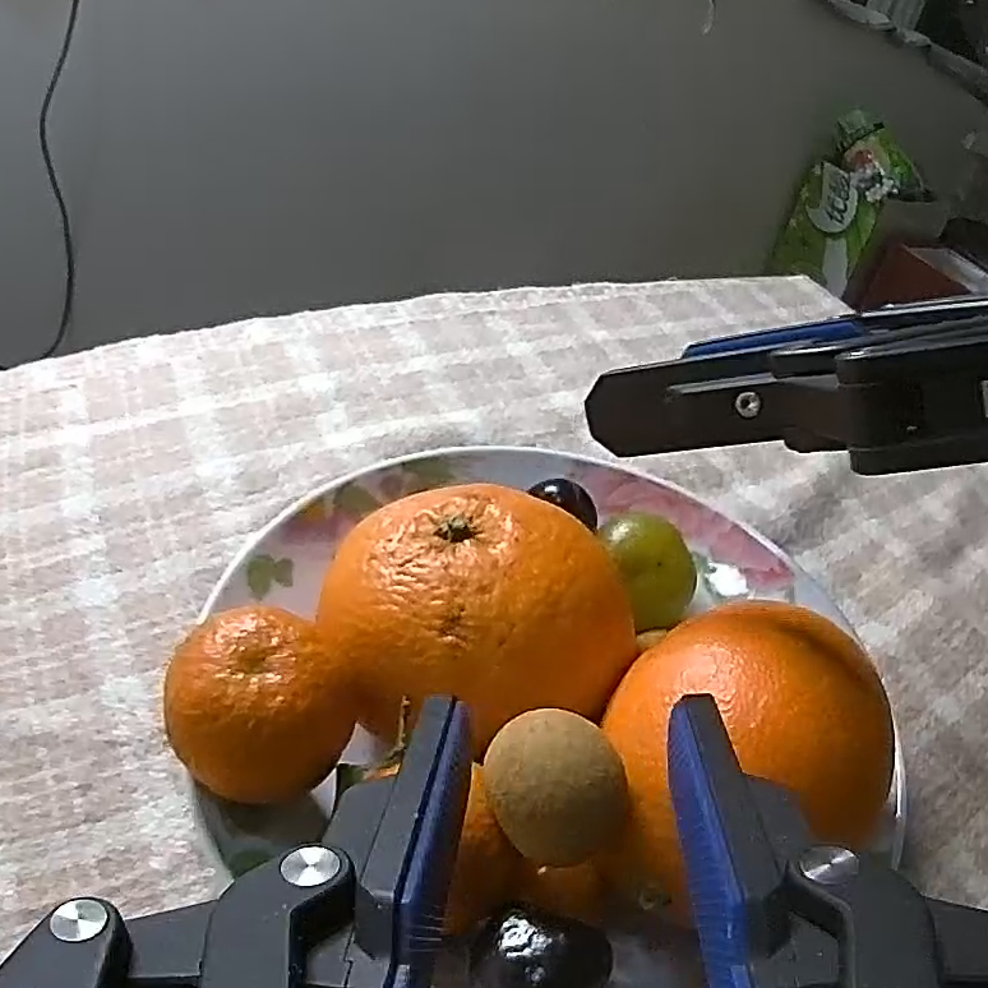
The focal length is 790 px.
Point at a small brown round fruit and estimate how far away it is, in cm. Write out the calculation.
Location: (553, 770)
Edge pixels: (498, 820), (614, 750)
Size in the image = √((614 - 498)² + (820 - 750)²) = 135 px
Physical size ≈ 2.4 cm
Depth = focal length × physical size / size in the image = 790 × 2.4 / 135 = 14.0 cm
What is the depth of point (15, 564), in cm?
19.9
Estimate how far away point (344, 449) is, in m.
0.27
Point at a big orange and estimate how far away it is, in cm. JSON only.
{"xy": [800, 695], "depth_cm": 14.4}
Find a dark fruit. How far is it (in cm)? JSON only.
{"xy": [538, 965], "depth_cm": 12.3}
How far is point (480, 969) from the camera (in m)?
0.12
